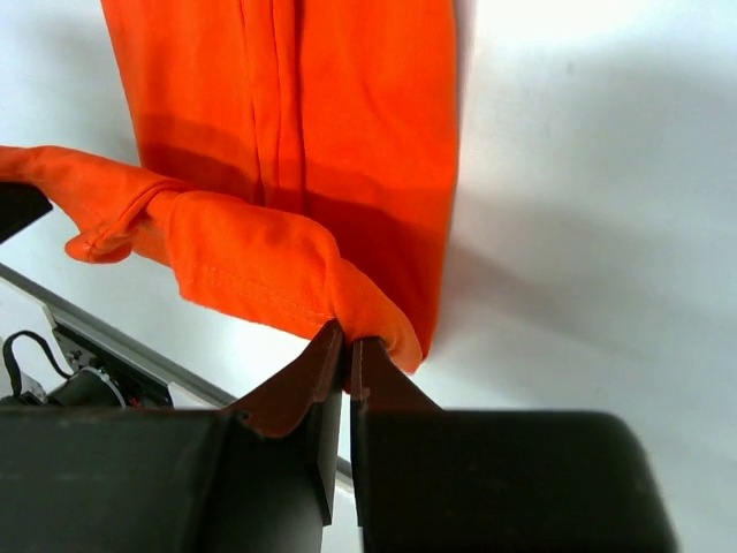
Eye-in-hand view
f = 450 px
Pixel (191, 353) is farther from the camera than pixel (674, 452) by 7.6 inches.
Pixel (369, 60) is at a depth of 6.9 inches.
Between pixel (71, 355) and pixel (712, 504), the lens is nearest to pixel (712, 504).
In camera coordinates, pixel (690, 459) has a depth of 8.0 inches.
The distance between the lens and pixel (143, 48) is 9.1 inches.
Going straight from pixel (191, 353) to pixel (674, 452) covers 14.0 inches.
